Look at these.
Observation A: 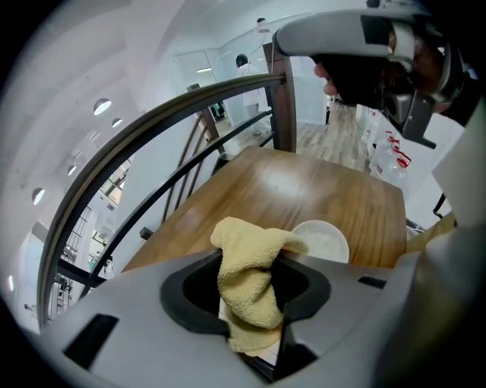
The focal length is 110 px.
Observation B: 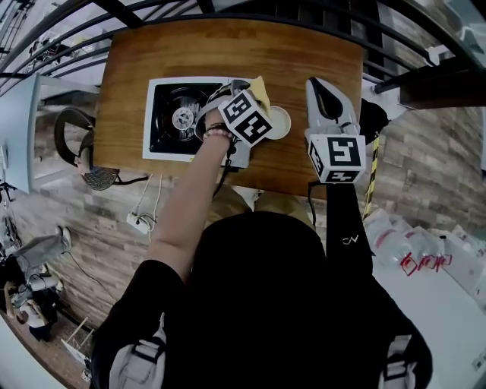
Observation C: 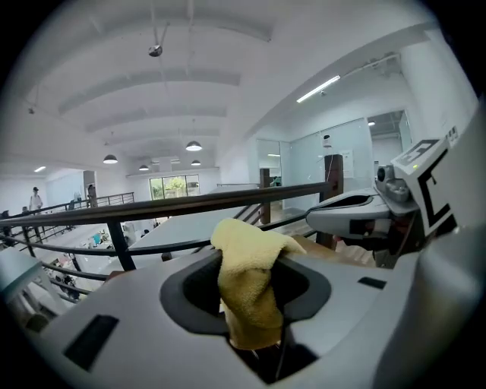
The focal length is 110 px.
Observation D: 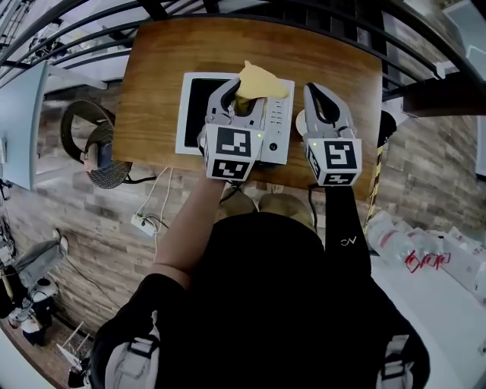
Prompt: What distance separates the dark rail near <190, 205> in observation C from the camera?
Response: Maybe 18.6 inches.

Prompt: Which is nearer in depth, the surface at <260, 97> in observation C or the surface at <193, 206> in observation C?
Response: I'd say the surface at <193, 206> in observation C.

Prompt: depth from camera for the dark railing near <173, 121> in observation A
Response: It's about 12.2 inches away.

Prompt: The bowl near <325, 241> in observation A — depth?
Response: About 6.1 inches.

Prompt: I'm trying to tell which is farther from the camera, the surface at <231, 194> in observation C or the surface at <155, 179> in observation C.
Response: I'd go with the surface at <155, 179> in observation C.

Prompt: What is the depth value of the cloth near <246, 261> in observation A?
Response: Close to 2.9 inches.

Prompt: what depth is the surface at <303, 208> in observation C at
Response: Somewhere near 133.6 inches.

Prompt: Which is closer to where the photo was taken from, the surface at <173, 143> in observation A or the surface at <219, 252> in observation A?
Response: The surface at <219, 252> in observation A is closest.

